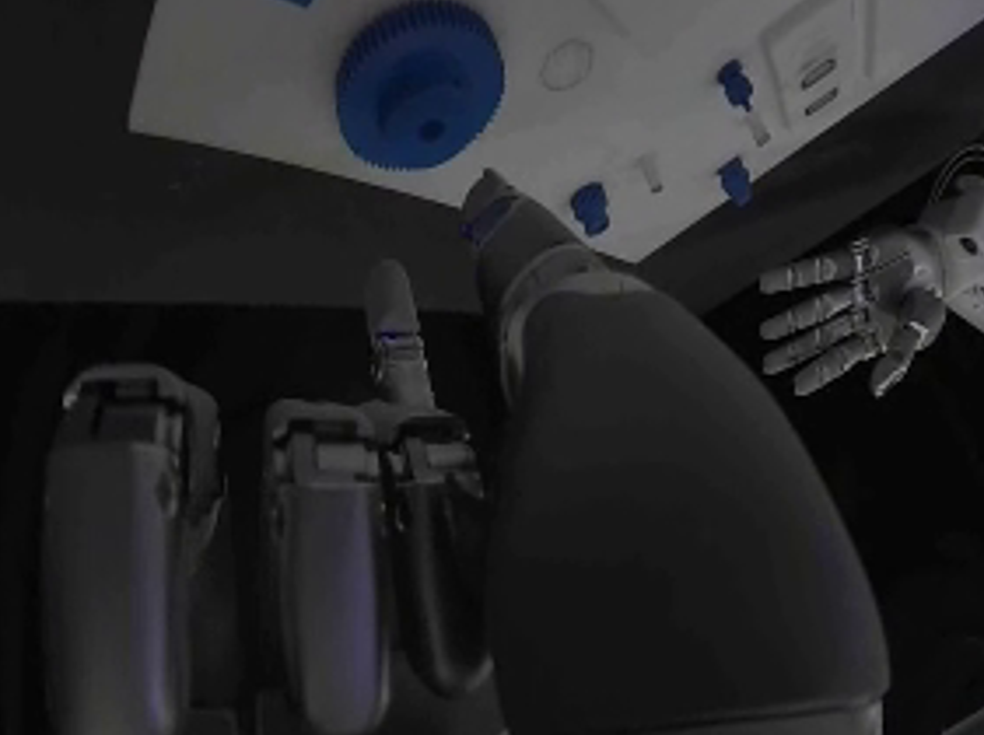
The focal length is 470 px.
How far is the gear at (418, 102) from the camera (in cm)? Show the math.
Actual size ≈ 5.3 cm
Opposite edges: (418, 1), (418, 169)
Apparent size = 169 − 1 = 168 px
Depth = focal length × actual size / apparent size = 470 × 5.3 / 168 = 14.8 cm
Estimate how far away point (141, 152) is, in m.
0.138
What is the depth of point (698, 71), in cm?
20.6
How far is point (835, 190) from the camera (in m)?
0.451
